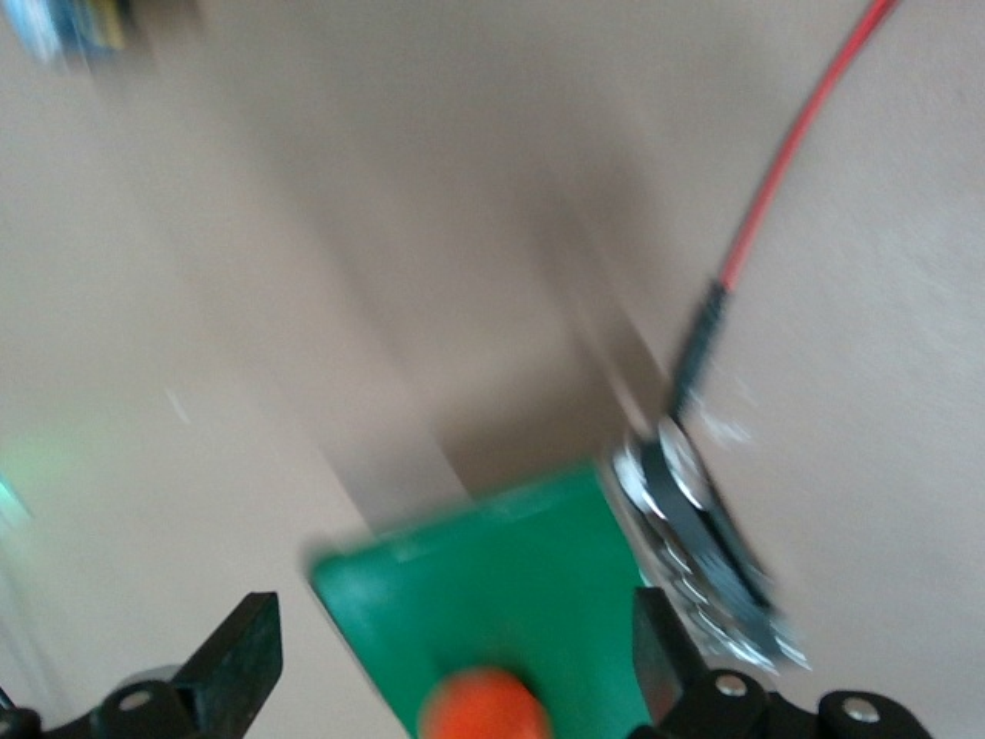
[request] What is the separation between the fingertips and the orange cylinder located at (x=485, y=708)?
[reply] approximately 10.8 centimetres
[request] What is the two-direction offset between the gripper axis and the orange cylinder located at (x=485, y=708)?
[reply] right by 0.5 centimetres, down by 8.1 centimetres
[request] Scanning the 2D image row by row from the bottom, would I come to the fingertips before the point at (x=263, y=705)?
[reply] no
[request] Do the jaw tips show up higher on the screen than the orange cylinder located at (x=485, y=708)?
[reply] yes
